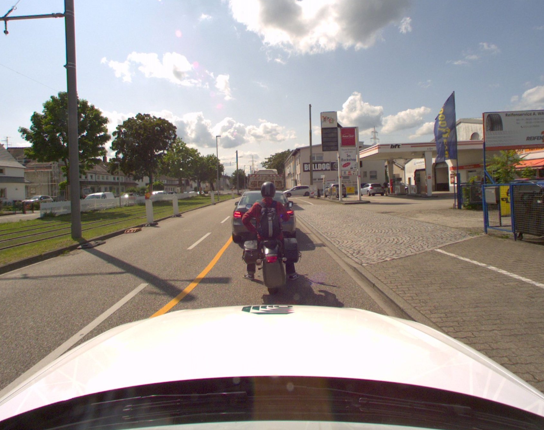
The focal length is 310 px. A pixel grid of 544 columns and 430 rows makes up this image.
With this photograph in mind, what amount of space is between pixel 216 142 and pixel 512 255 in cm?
3830

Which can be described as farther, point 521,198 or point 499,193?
point 499,193

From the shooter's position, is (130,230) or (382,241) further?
(130,230)

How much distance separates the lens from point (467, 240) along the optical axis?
7.69 meters

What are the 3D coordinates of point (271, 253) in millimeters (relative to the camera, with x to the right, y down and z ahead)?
(-19, 549, 4720)

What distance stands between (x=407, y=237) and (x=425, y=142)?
76.7ft

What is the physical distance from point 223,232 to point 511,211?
27.1 ft

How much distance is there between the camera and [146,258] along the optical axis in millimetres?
7167

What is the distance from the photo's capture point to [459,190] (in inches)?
646

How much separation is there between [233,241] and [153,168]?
40.9 m

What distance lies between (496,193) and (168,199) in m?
45.0

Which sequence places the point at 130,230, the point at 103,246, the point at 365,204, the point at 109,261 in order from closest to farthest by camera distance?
the point at 109,261 < the point at 103,246 < the point at 130,230 < the point at 365,204

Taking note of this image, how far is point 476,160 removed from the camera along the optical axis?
109 ft

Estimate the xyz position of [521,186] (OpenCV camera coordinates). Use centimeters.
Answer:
(571, -67, 730)

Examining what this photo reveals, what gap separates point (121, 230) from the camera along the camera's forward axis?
1219 cm

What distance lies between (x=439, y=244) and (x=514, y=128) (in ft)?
13.1

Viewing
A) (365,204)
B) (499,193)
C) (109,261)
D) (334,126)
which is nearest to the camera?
(109,261)

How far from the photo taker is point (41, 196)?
125 ft

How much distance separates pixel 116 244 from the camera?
9.57 metres

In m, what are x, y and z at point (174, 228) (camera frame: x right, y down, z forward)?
(-4.11, 0.52, 12.95)

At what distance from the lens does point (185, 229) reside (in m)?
12.2

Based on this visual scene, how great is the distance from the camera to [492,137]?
8.27m
